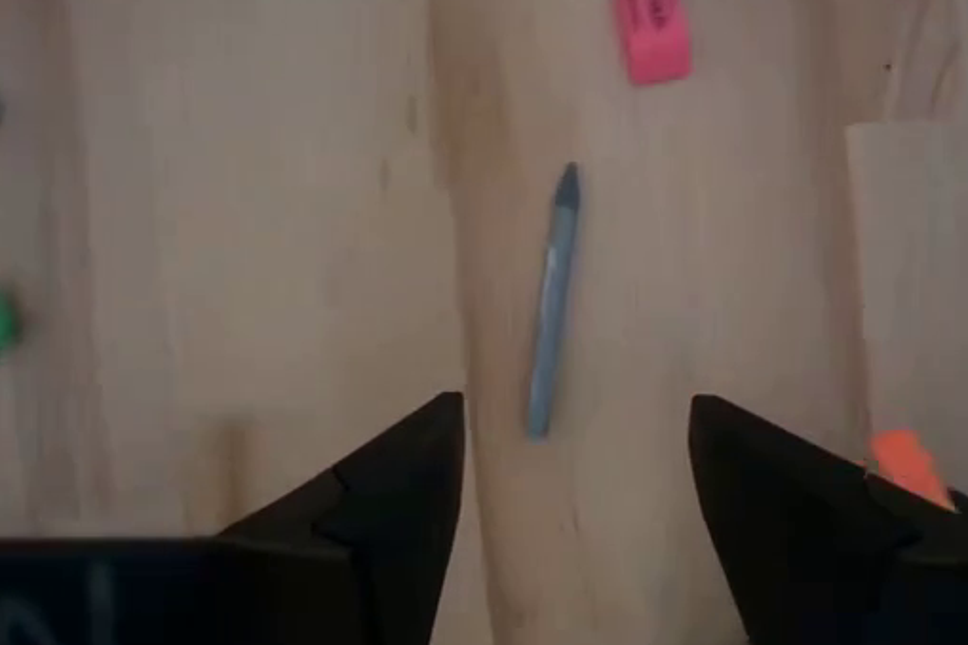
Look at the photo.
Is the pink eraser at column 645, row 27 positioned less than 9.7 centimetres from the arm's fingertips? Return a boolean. False
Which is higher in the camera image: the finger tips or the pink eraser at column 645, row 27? The pink eraser at column 645, row 27
